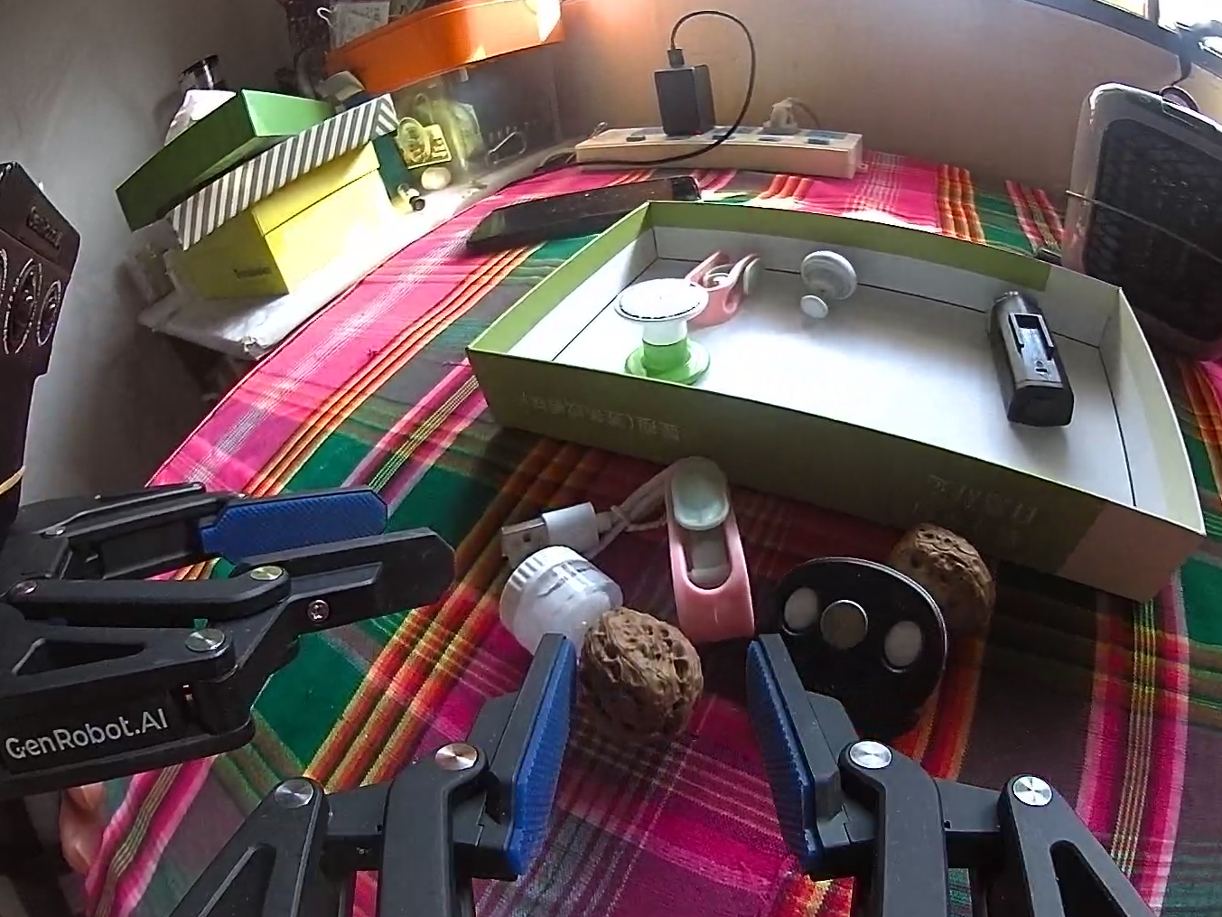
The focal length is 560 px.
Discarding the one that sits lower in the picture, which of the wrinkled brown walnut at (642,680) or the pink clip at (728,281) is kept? the pink clip
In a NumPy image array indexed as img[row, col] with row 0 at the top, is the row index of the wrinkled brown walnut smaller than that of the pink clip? no
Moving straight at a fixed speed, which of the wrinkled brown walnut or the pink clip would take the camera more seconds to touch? the pink clip
